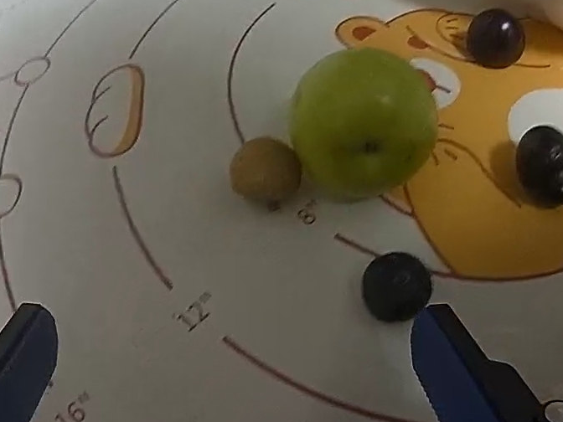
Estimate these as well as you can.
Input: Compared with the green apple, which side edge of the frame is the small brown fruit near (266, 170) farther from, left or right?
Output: Right.
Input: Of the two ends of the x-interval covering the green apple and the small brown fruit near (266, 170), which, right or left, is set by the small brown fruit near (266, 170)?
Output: Left.
